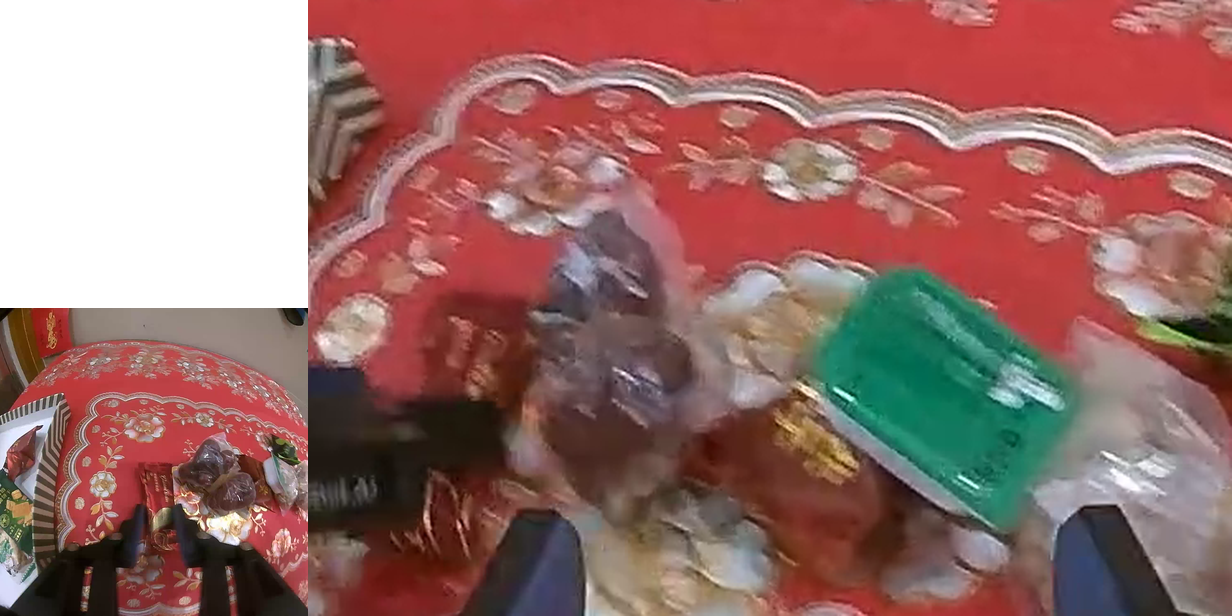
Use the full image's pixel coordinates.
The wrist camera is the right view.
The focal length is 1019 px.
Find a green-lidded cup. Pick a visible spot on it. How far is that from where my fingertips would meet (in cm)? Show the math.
Where the fingertips would meet: at (821, 544), depth ≈ 12.9 cm
Green-lidded cup: at (945, 398), depth ≈ 20.6 cm
Forward = object depth - fingertip depth = 20.6 - 12.9 = 7.7 cm
Right of the fingertips ≈ 2.6 cm
Down from the fingertips ≈ -0.9 cm
Straight-line distance = √(forward² + right² + down²) = √(7.7² + 2.6² + (-0.9)²) = 8.2 cm
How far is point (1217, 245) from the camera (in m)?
0.27
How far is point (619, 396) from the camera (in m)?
0.22
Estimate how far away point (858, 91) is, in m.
0.34
